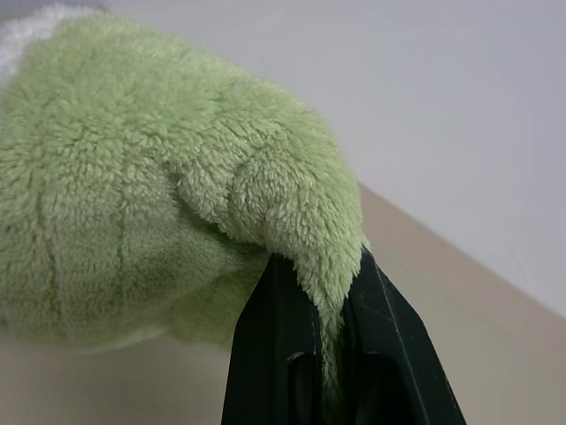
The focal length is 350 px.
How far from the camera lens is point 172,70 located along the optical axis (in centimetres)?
7.7

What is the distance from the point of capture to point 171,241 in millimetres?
81

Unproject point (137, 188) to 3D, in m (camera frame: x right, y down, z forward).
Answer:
(-0.031, -0.006, 0.075)

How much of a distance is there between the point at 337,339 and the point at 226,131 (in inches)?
1.82

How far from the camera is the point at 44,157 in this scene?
0.07 meters

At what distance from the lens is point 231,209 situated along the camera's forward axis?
0.08 m

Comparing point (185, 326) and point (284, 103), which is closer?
point (284, 103)

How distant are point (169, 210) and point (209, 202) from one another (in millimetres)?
11

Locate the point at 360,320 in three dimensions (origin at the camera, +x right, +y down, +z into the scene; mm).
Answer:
(14, 19, 64)

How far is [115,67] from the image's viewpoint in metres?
0.08

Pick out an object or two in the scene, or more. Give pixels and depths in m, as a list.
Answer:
- terry cloth (159, 204): 0.079 m

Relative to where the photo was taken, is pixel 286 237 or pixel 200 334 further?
pixel 200 334

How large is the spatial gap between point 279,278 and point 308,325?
0.01m

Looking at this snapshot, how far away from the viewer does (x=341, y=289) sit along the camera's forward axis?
0.07 m

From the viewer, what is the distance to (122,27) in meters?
0.08

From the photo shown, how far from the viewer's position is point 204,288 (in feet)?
0.31
